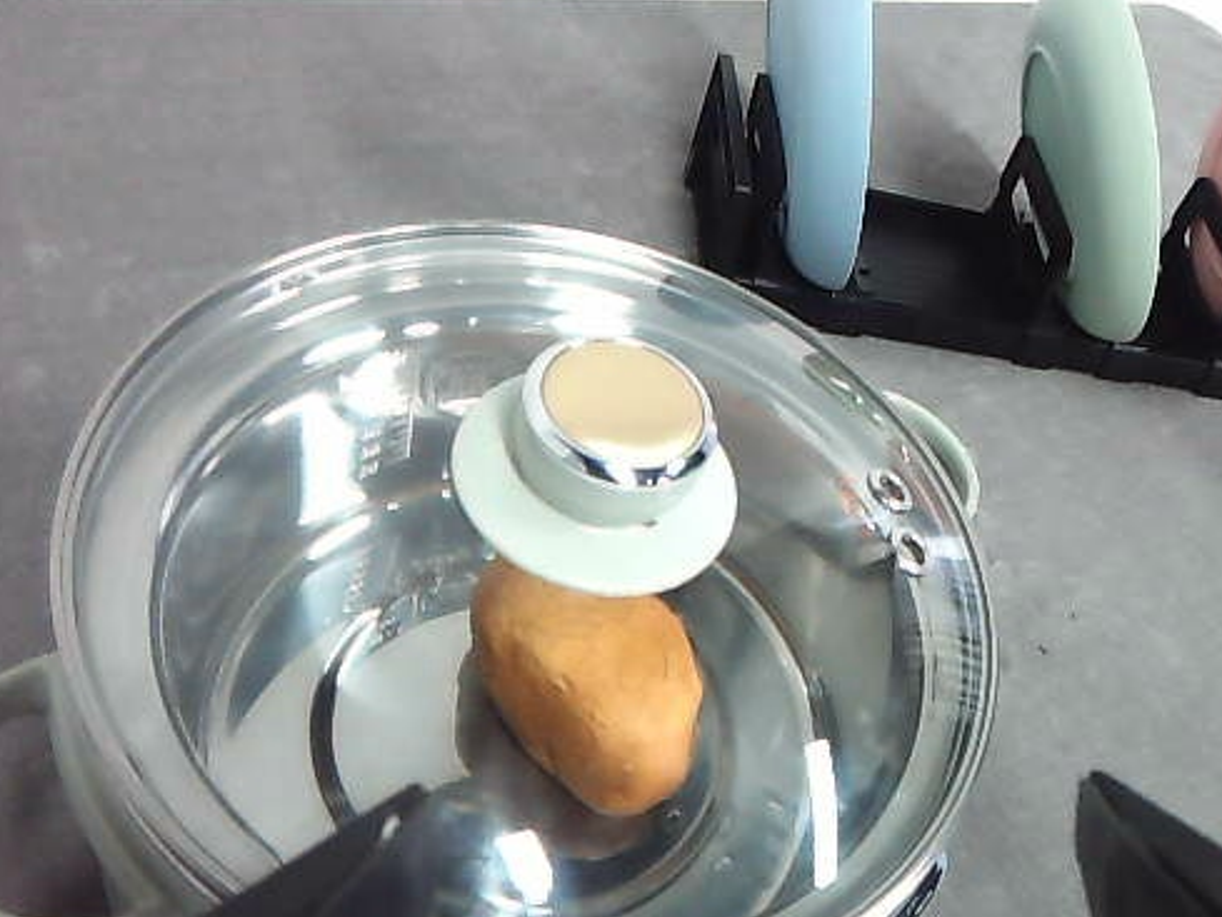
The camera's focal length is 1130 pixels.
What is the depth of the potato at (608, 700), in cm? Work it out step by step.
Actual span: about 6.8 cm
Edges: (481, 671), (696, 720)
Apparent span = sqrt((696 - 481)^2 + (720 - 671)^2) = 221 px
Distance from the camera = focal length * actual span / apparent span = 1130 * 6.8 / 221 = 34.8 cm
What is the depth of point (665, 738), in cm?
33.3
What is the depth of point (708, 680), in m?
0.405
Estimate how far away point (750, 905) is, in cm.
36.1
